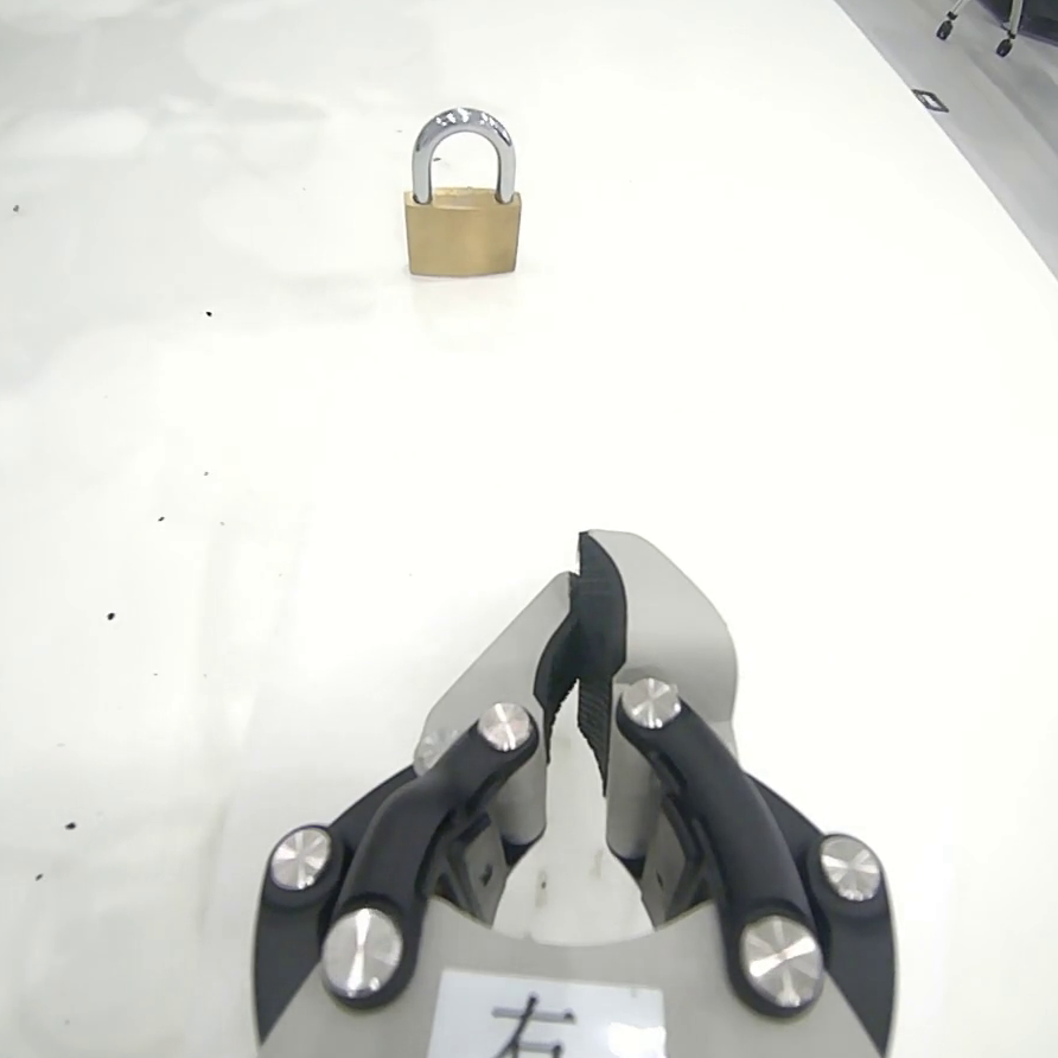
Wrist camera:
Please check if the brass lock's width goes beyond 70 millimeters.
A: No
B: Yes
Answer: A
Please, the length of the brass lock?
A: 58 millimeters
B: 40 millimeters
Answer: A
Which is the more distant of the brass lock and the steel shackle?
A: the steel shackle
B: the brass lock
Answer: B
